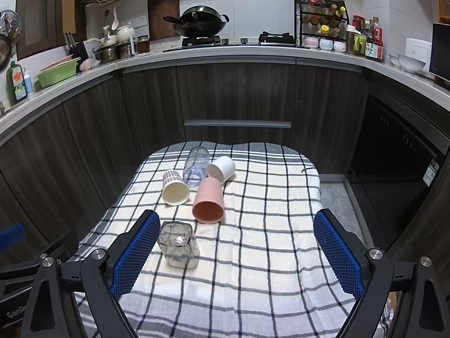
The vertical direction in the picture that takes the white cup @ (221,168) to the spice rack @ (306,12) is up.
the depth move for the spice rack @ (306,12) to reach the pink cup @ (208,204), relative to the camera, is closer
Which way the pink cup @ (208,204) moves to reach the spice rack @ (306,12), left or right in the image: right.
